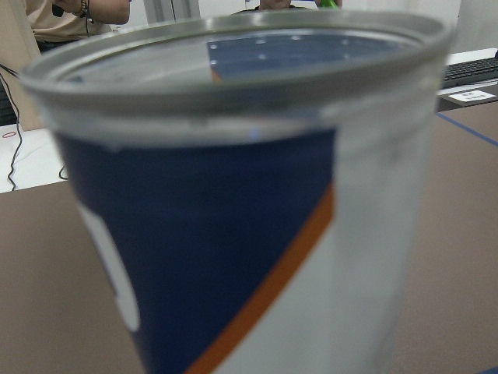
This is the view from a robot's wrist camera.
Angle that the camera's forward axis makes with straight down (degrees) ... 59
